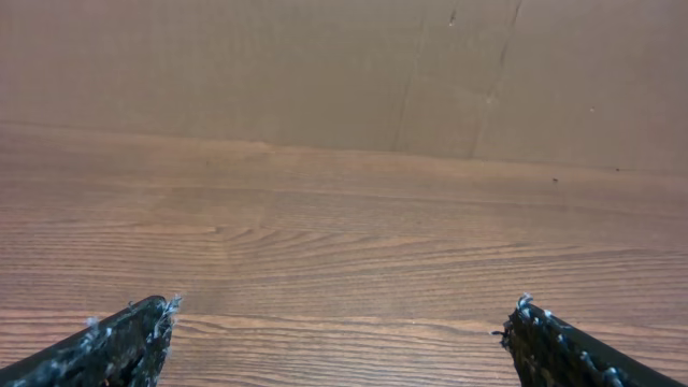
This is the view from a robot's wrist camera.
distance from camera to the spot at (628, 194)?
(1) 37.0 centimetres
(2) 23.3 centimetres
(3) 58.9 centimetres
(3) 58.9 centimetres
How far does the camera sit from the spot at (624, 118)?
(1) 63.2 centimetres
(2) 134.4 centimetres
(1) 63.2 centimetres
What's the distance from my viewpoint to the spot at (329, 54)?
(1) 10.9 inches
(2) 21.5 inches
(2) 21.5 inches
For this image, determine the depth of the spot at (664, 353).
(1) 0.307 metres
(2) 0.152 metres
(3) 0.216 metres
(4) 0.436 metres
(1) 0.307 metres
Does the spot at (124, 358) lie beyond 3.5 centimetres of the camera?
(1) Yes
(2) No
(1) Yes
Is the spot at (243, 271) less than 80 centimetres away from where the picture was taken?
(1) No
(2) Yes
(2) Yes
